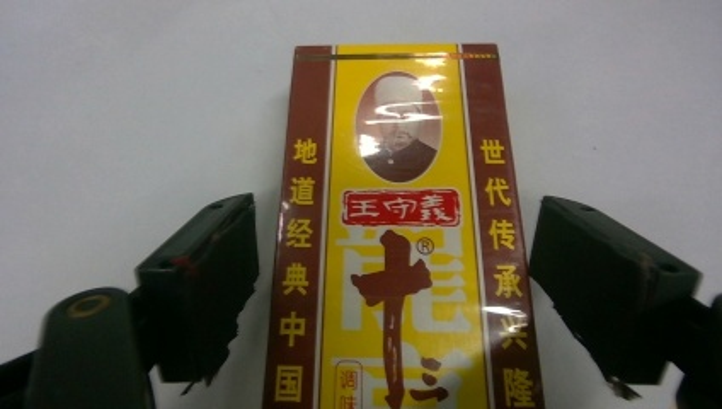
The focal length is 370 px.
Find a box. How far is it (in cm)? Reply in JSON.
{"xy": [402, 319], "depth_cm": 8.1}
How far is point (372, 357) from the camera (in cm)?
7.8
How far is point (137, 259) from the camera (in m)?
0.112
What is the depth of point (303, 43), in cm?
13.8
